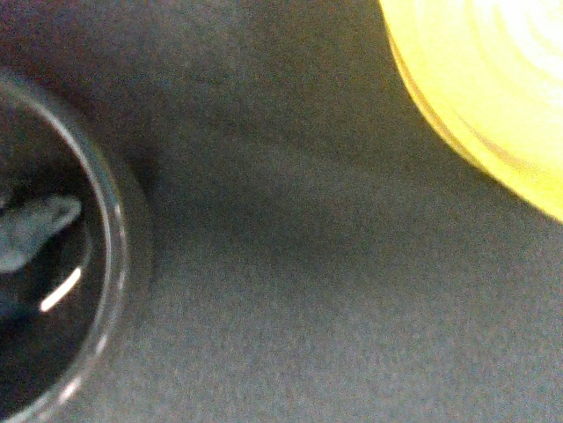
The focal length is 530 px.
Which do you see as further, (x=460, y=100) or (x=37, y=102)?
(x=460, y=100)

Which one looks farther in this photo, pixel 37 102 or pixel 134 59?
pixel 134 59

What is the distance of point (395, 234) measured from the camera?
13.5 centimetres

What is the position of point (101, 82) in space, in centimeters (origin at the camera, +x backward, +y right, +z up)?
(-13.7, -4.6, 3.3)

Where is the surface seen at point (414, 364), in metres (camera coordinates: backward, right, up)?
(-0.135, 0.033, -0.038)

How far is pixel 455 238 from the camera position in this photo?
0.442 ft

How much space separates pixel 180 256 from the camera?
0.447 feet

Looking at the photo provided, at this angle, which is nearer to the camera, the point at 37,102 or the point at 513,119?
the point at 37,102

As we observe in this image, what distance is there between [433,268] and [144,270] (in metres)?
0.072

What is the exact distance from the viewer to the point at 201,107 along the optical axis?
0.448ft

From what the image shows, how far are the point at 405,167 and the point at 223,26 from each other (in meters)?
0.058

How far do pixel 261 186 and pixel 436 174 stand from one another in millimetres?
44

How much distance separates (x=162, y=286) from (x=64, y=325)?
0.083 ft

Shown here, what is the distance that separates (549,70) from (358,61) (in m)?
0.047

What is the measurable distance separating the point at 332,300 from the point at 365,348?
14mm

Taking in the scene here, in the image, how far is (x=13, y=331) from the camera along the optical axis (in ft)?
0.398

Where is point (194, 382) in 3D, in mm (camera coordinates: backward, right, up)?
(-136, -22, -43)

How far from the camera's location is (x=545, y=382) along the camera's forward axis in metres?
0.134

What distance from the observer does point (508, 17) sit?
133 mm

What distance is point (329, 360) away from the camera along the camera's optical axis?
0.135m

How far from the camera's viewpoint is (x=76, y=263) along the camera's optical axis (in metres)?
0.126
